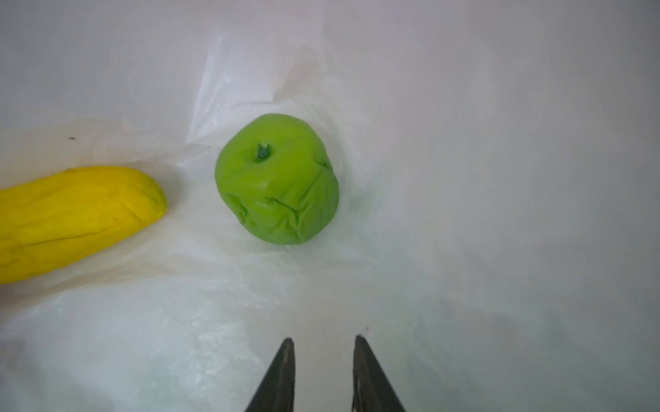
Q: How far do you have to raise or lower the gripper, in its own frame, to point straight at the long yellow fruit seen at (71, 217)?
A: 0.9 inches up
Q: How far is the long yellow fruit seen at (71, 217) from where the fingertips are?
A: 6.8 inches
